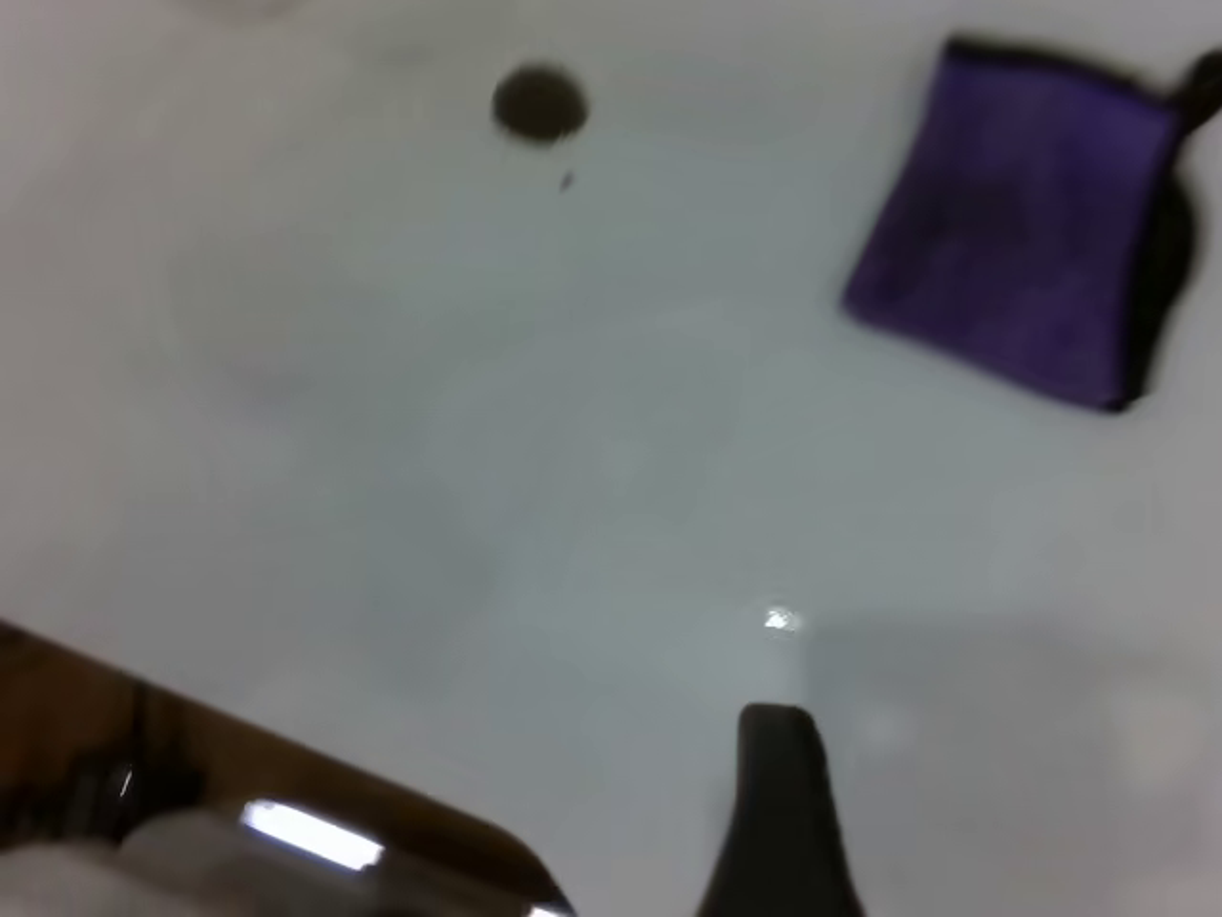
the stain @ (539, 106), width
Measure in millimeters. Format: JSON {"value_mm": 38}
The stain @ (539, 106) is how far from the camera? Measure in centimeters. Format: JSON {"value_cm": 47.4}
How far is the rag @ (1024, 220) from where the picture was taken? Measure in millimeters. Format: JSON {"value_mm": 431}
